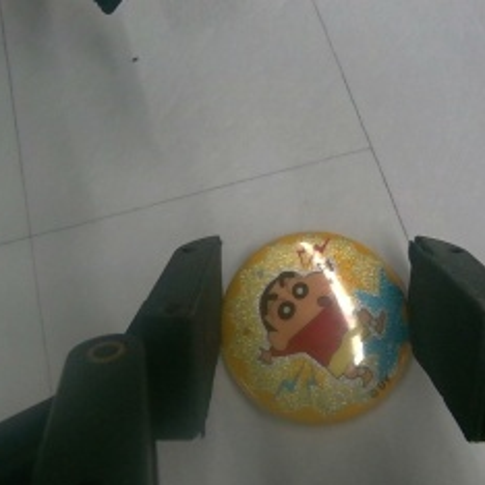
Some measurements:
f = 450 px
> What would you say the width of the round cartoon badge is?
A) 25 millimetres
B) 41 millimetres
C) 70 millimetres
B
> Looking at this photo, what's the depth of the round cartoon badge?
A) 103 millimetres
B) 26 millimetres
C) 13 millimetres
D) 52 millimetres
A
